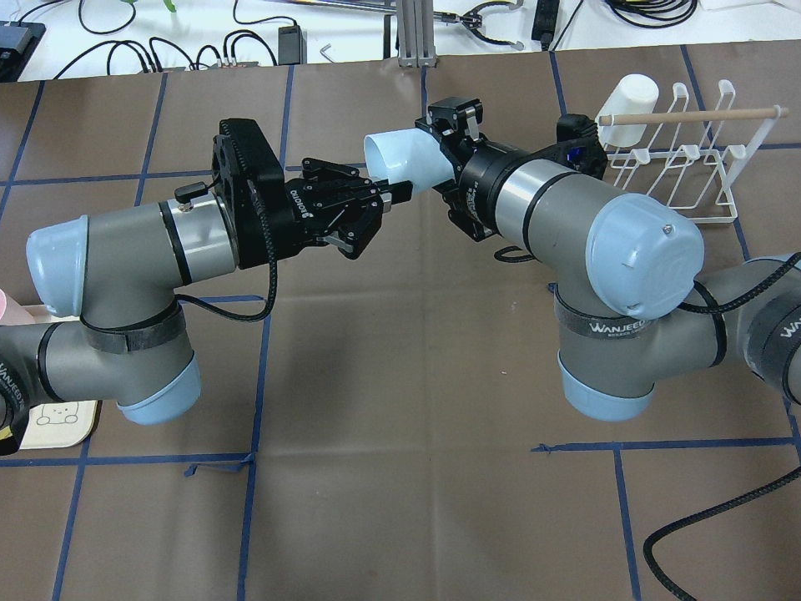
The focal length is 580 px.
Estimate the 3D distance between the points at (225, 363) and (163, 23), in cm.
85.7
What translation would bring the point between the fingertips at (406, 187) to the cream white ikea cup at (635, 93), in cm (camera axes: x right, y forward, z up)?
31.7, 22.3, 17.4
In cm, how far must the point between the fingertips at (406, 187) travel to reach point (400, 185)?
1.6
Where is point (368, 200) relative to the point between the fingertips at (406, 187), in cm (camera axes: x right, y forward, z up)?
-3.7, -3.2, -1.9
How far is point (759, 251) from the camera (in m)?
0.878
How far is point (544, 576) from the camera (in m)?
0.716
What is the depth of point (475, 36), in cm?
120.6
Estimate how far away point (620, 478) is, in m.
0.763
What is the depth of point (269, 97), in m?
1.062
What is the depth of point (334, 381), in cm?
83.4
